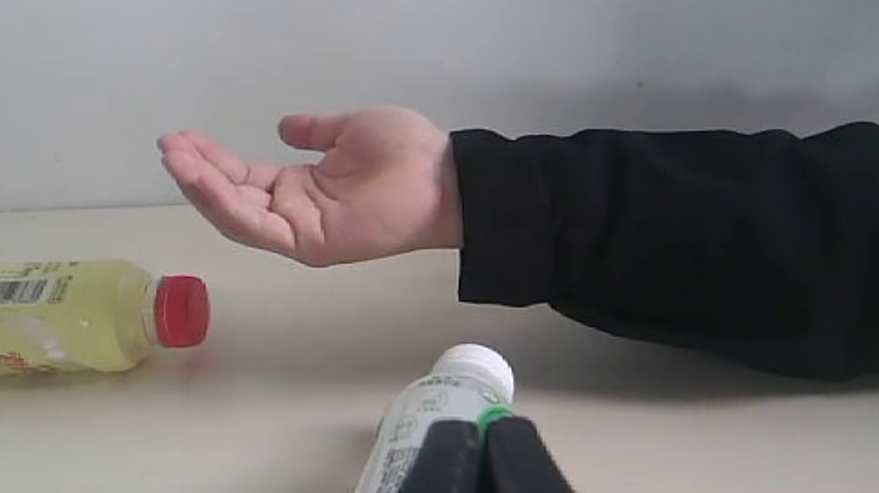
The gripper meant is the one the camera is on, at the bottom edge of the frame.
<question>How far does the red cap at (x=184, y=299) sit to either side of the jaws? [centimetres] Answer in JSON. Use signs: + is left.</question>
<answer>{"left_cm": 15.6}</answer>
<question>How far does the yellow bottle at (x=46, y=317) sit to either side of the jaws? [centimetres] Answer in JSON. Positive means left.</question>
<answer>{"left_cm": 22.2}</answer>
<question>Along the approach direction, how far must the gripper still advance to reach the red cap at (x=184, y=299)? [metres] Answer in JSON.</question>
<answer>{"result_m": 0.354}</answer>
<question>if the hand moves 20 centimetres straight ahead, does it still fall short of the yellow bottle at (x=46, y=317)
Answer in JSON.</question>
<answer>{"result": true}</answer>
